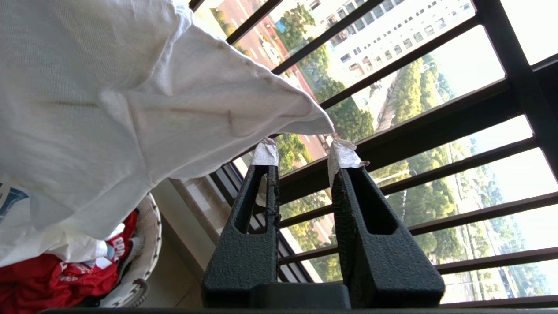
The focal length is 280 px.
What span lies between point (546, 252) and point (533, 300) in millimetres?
133

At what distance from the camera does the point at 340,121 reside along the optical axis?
28.13 inches

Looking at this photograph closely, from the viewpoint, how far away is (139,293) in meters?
0.492

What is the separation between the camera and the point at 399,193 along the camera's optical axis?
0.708m

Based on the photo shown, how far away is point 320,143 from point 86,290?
598mm

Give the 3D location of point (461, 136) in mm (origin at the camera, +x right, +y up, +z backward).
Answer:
(375, 42, -577)

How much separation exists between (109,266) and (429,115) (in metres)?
0.675

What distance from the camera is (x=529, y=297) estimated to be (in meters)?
0.636

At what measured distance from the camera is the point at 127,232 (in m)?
0.555

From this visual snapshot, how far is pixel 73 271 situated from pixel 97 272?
37mm

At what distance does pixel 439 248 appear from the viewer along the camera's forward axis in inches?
27.55

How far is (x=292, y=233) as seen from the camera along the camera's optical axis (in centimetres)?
92.3

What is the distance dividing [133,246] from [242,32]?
22.26 inches

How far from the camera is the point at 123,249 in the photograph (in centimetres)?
53.1

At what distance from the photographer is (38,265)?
0.410 meters

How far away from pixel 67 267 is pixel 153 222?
162 millimetres

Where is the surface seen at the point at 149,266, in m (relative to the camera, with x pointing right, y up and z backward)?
(-0.247, -0.209, -0.539)

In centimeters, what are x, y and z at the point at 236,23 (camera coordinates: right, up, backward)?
(-10.9, 34.8, -73.9)
